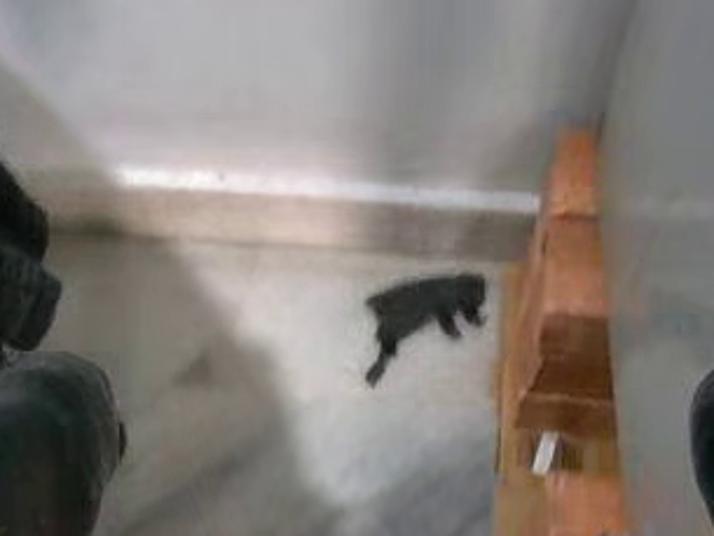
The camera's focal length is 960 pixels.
Quick check: how far is the spot at (195, 317) from the spot at (136, 378)? [centimetres] Roughly is fine.
Answer: 9 cm
Could you estimate how far the spot at (52, 289) is from the camera? [centimetres] Roughly is fine.
Answer: 53 cm
distance from the spot at (52, 289) to the spot at (291, 296)? [centimetres] Roughly is fine.
Answer: 44 cm
Need depth of the spot at (275, 462) from the camera. [centimetres] Roughly is fine.
Answer: 86 cm
Quick one: the spot at (333, 40) or the spot at (291, 296), which is farther out from the camera?
Answer: The spot at (291, 296)
the depth at the spot at (195, 317)? [centimetres] Roughly is fine.
Answer: 95 cm
what is distance of the spot at (136, 378) to the camera
[centimetres] Roughly is fine.
Answer: 91 cm
How far does the spot at (333, 40) sit from the spot at (275, 462)? [centimetres] Roughly is fine.
Answer: 37 cm
